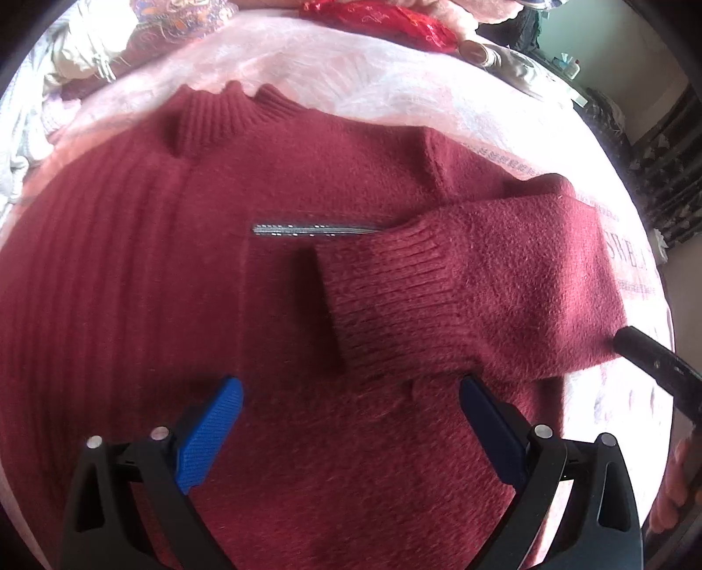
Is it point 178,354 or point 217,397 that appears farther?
point 178,354

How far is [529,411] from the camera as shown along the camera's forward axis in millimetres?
131

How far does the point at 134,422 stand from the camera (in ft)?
0.321

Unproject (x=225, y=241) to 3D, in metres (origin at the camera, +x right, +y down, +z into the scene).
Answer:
(-0.066, -0.030, 0.130)

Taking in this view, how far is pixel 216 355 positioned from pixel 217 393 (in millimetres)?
31

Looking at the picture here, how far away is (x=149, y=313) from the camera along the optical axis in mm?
114

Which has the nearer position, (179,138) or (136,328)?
(136,328)

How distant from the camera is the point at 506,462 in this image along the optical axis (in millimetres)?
65

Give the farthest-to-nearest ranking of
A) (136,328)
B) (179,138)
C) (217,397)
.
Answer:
(179,138) → (136,328) → (217,397)

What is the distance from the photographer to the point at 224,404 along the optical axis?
0.092 m

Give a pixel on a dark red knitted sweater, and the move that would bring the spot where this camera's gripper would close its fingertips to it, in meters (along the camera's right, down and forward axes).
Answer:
(176, 307), offset (-0.090, -0.030, -0.012)

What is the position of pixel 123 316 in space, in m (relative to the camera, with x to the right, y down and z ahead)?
(-0.126, 0.010, 0.110)

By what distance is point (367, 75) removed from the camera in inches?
8.94

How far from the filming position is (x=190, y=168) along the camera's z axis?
0.139 meters

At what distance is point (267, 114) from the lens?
0.159 m

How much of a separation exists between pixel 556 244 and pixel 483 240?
6.1 centimetres

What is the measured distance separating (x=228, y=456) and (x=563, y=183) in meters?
0.296

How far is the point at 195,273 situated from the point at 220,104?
137mm

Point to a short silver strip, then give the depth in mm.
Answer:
(307, 229), 139 mm
